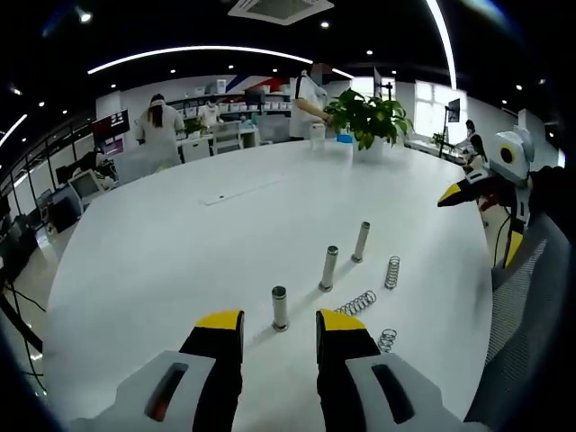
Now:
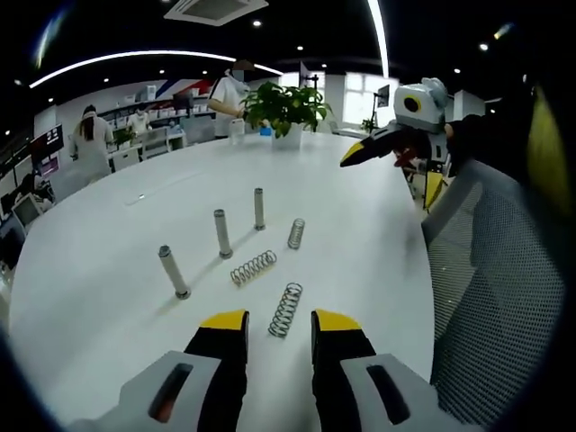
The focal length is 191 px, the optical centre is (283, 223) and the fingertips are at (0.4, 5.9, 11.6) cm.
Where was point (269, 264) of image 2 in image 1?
[369, 304]
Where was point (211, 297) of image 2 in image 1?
[308, 333]
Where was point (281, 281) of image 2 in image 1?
[378, 324]
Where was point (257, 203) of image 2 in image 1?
[362, 237]
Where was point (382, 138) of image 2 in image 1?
[477, 183]
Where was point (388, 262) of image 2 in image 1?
[461, 310]
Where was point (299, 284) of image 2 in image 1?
[394, 331]
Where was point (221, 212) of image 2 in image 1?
[335, 251]
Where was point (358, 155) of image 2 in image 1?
[454, 197]
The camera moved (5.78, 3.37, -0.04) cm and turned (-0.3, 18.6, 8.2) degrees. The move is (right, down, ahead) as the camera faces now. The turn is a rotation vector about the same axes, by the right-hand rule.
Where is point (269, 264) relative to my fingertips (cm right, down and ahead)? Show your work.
In image 1: (369, 304)
Lens distortion: too large to triangulate
Depth by eye ~ 21.0 cm
Right of the camera = (x - centre x) * depth / focal length = (269 - 283) * 21.0 / 191 = -1.5 cm
Down from the camera = (y - centre y) * depth / focal length = (264 - 223) * 21.0 / 191 = 4.5 cm
Offset = (right, down, depth) - fingertips = (-1.5, 4.5, 21.0) - (0.4, 5.9, 11.6) = (-1.9, -1.4, 9.4) cm
Would closing now pinch that exact spot? no
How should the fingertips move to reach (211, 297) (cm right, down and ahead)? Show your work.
In image 1: (308, 333)
Lens distortion: too large to triangulate
Depth by eye ~ 16.6 cm
Right of the camera ~ -7.1 cm
Down from the camera ~ 7.2 cm
Offset = (right, down, depth) - fingertips = (-7.1, 7.2, 16.6) - (0.4, 5.9, 11.6) = (-7.5, 1.3, 5.0) cm
Would closing now pinch that exact spot? no
